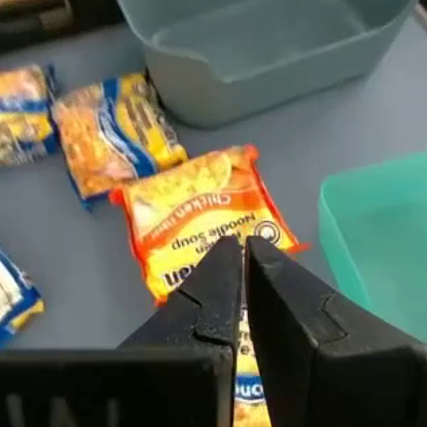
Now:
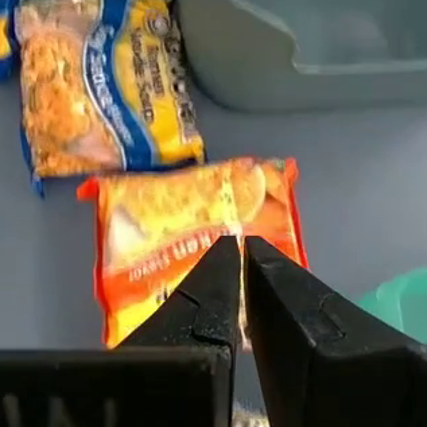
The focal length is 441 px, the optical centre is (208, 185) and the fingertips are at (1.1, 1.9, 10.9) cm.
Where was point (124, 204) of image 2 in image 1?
[139, 195]
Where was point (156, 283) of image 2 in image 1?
[169, 235]
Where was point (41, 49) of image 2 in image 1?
[70, 122]
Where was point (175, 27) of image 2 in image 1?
[151, 87]
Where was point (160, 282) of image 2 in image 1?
[172, 234]
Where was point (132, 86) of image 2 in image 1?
[130, 128]
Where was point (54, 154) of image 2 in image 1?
[90, 179]
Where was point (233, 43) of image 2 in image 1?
[180, 78]
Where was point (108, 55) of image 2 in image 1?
[111, 114]
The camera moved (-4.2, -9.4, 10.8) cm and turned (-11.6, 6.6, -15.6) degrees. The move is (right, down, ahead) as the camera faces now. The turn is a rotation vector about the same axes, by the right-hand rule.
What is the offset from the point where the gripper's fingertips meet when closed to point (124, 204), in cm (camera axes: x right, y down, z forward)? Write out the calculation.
Match in image 1: (139, 195)
Lens distortion: small
With the camera's turn undone = (139, 195) rotated by (11.6, -6.6, 15.6) degrees = (97, 78)
Disparity in y = 78 − 204 = -126 px
Pixels from centre = 78 − 185 = -107 px
Depth = (focal length × move down − pixels from centre × move ahead) ÷ disparity = (441 × (-9.4) − (-107) × 10.8) ÷ (-126) = (-4145.4 − (-1155.6)) ÷ (-126) = -2989.8 ÷ (-126) = 23.7 cm
Right of the camera = (x − centre x) × depth ÷ focal length = (124 − 208) × 23.7 ÷ 441 = -4.5 cm
Down from the camera = (y − centre y) × depth ÷ focal length = (204 − 185) × 23.7 ÷ 441 = 1.0 cm
Offset = (right, down, depth) − fingertips = (-4.5, 1.0, 23.7) − (1.1, 1.9, 10.9) = (-5.6, -0.9, 12.8) cm
Is that point where the fingertips would close? no
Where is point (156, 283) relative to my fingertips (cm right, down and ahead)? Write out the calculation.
Match in image 1: (169, 235)
Lens distortion: small
With the camera's turn undone = (169, 235) rotated by (11.6, -6.6, 15.6) degrees = (117, 127)
Disparity in y = 127 − 283 = -156 px
Pixels from centre = 127 − 185 = -58 px
Depth = (focal length × move down − pixels from centre × move ahead) ÷ disparity = (441 × (-9.4) − (-58) × 10.8) ÷ (-156) = (-4145.4 − (-626.4)) ÷ (-156) = -3519 ÷ (-156) = 22.6 cm
Right of the camera = (x − centre x) × depth ÷ focal length = (156 − 208) × 22.6 ÷ 441 = -2.7 cm
Down from the camera = (y − centre y) × depth ÷ focal length = (283 − 185) × 22.6 ÷ 441 = 5.0 cm
Offset = (right, down, depth) − fingertips = (-2.7, 5.0, 22.6) − (1.1, 1.9, 10.9) = (-3.8, 3.1, 11.7) cm
Is that point where the fingertips would close? no
